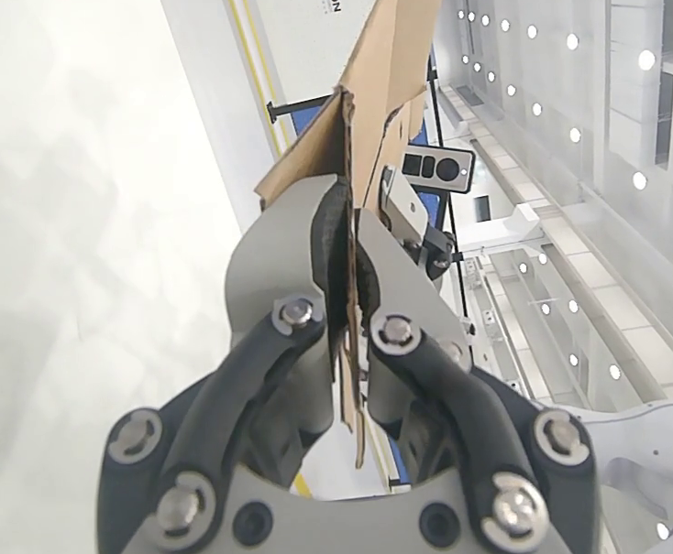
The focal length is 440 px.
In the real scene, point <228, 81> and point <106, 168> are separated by 230 centimetres, point to point.
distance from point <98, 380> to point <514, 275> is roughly 690 centimetres
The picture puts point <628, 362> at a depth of 495 centimetres.
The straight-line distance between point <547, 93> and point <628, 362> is 376 centimetres.
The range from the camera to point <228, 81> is 240 centimetres.
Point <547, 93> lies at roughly 594 centimetres from the camera.
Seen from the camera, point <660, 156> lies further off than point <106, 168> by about 407 centimetres.
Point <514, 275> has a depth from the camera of 662 centimetres.
